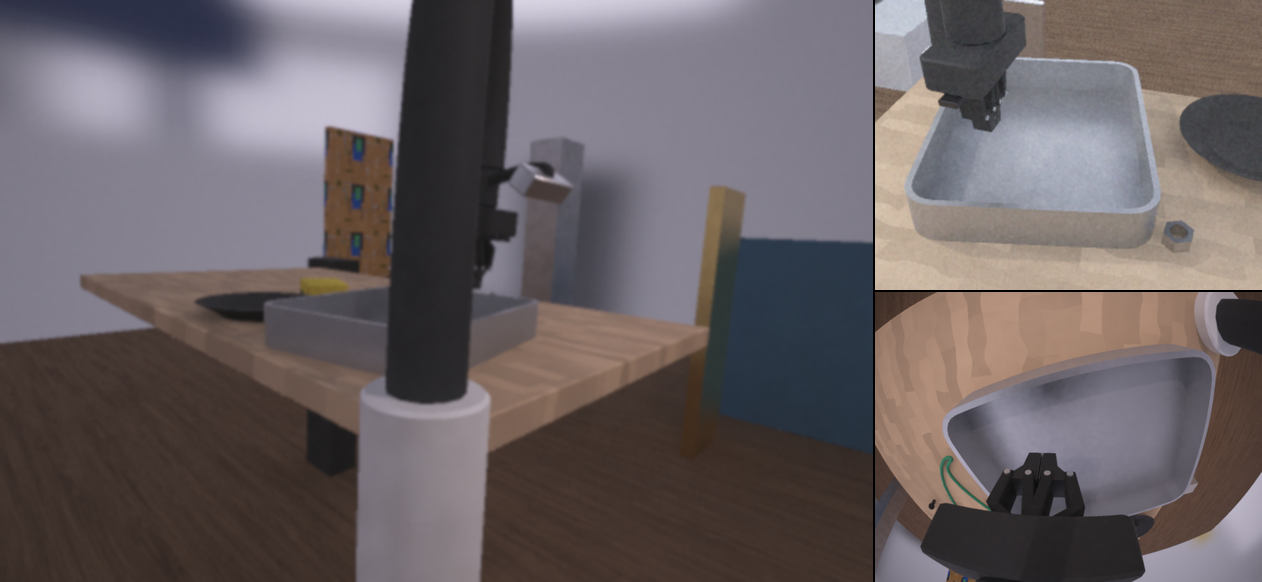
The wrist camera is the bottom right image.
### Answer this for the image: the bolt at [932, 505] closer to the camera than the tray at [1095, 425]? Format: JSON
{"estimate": false}

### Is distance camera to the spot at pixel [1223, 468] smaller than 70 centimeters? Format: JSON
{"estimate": false}

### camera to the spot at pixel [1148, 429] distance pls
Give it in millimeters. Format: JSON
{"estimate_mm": 199}

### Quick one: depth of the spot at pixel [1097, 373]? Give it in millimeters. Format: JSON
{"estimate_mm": 159}

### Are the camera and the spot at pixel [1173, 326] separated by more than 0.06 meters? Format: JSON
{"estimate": true}

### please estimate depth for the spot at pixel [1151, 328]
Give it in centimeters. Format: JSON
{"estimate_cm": 13.4}

